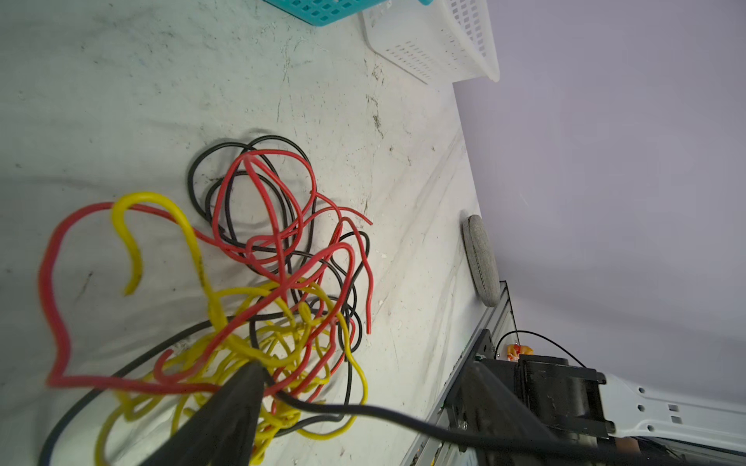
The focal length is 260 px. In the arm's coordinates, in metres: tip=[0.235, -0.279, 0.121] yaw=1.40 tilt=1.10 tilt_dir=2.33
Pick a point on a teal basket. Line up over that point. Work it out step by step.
Teal basket: pixel (319, 16)
Where the gripper would land: (234, 360)
Error right in the image ≈ 0.020 m
Error up in the image ≈ 0.263 m
Image right, in the arm's axes = (cos(yaw), sin(yaw)) = (cos(1.40), sin(1.40)) = (0.170, 0.985)
Image up, in the arm's axes = (-sin(yaw), cos(yaw)) = (-0.985, 0.170)
Move = error right × image right + error up × image up = 0.020 × (0.170, 0.985) + 0.263 × (-0.985, 0.170) = (-0.256, 0.064) m
Target = tip + move = (0.235, -0.279) + (-0.256, 0.064) = (-0.021, -0.215) m
Length of the move = √((-0.256)² + 0.064²) = 0.264 m
Lined up to begin with (within 0.02 m)? 0.264 ≥ 0.02, so no
